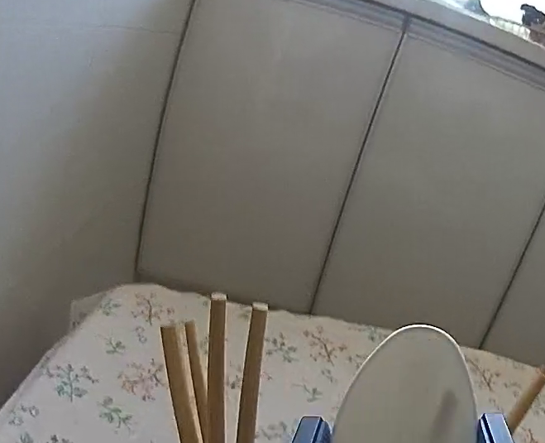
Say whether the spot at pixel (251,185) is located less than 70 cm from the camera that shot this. No
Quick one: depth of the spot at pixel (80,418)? Roughly 38.4 cm
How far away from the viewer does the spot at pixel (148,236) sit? Roughly 110.1 cm
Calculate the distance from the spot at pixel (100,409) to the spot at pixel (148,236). Roughly 72.2 cm
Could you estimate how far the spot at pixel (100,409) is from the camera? Roughly 40.0 cm
